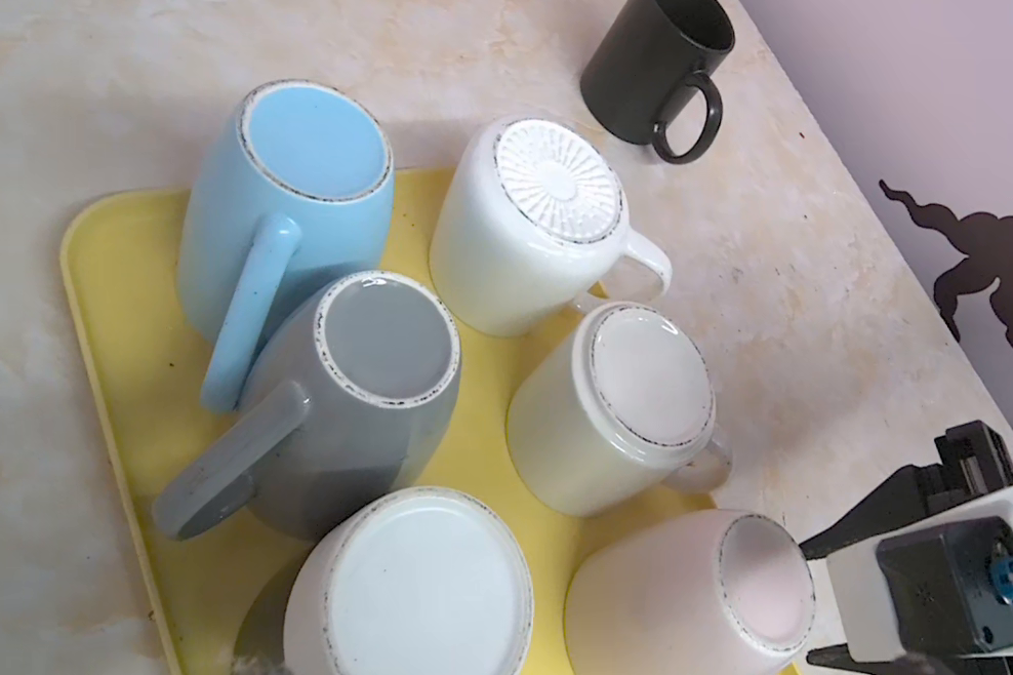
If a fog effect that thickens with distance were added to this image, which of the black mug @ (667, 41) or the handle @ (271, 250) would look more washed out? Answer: the black mug
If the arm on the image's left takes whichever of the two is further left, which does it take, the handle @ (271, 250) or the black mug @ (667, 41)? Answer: the handle
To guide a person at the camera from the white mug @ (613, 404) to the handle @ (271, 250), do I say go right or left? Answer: left
